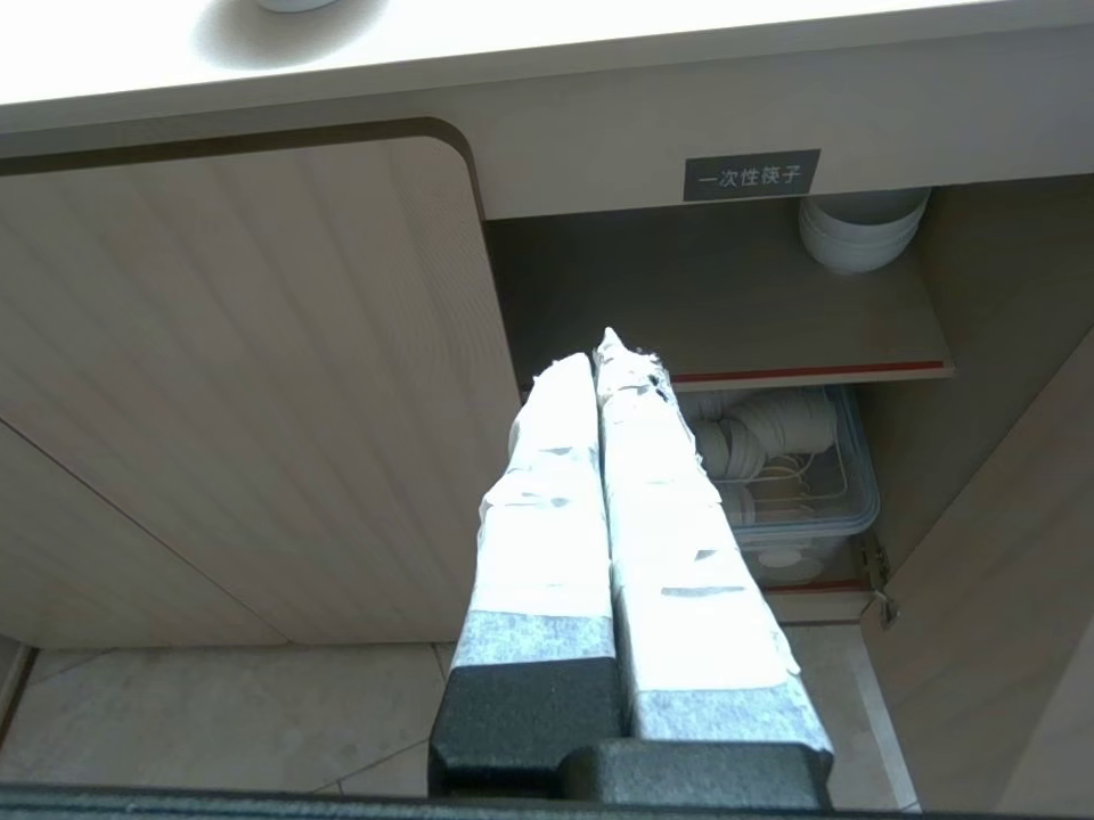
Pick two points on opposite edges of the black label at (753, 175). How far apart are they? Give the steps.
True span ~ 6.7 cm
Edges: (684, 181), (815, 171)
Span in the image = sqrt((815 - 684)**2 + (181 - 171)**2) = 131 px
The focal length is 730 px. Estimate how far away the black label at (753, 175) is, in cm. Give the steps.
Distance = focal length * true span / span in the image = 730 * 6.7 / 131 = 37.3 cm
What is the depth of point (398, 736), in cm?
103.0
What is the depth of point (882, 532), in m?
0.874
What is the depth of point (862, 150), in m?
0.360
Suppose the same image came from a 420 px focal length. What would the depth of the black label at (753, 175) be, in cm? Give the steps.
Distance = focal length * true span / span in the image = 420 * 6.7 / 131 = 21.5 cm
